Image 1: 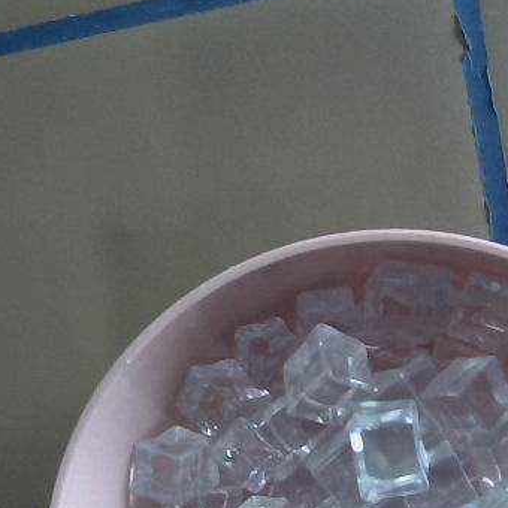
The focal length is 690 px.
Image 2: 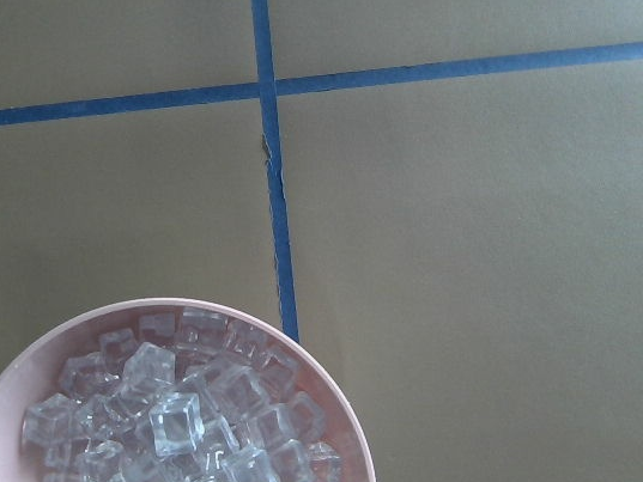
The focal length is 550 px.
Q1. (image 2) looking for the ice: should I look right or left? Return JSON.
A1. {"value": "left"}

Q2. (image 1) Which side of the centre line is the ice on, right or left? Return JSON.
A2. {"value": "left"}

